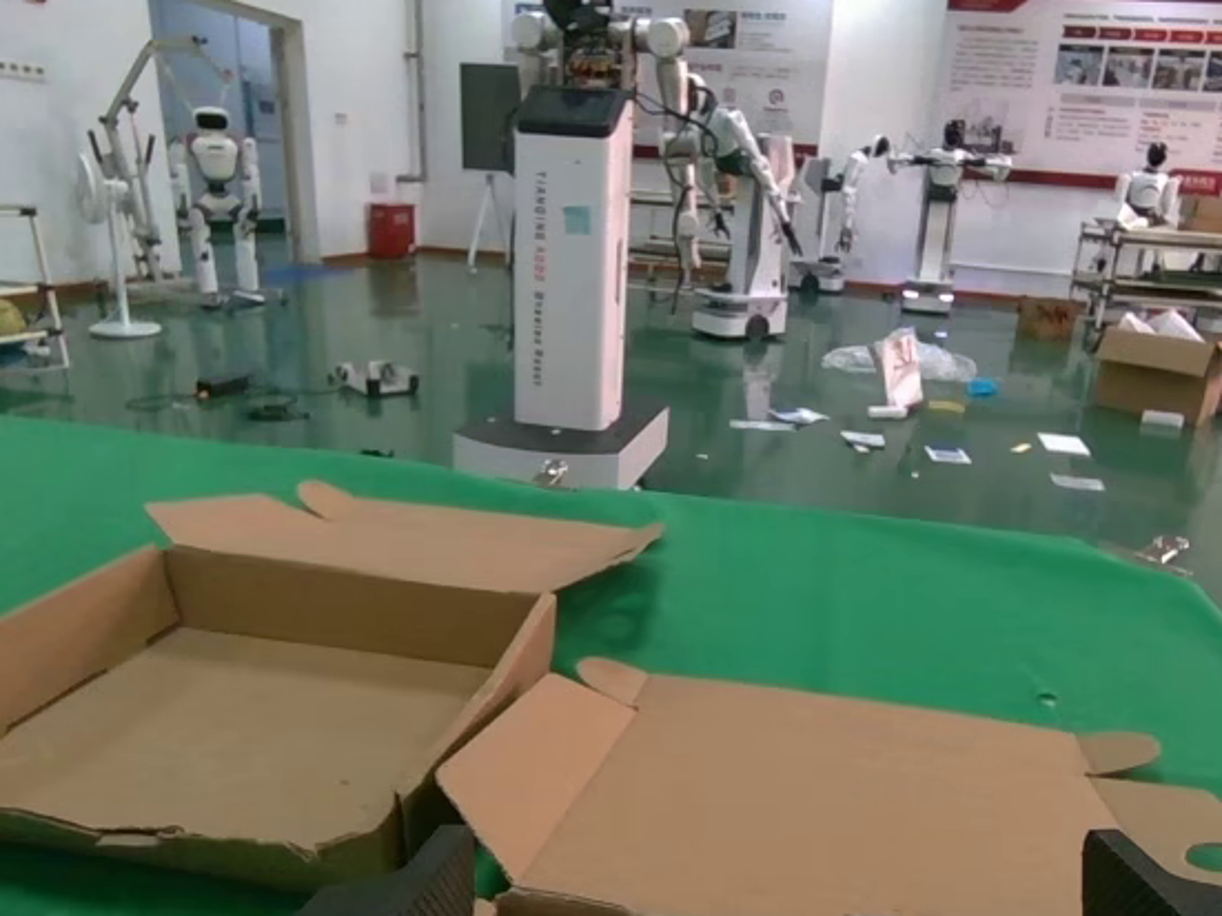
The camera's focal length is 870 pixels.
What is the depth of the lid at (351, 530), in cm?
56.2
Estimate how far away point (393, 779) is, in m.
0.411
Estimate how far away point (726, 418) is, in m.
3.923
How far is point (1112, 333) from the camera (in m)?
4.528
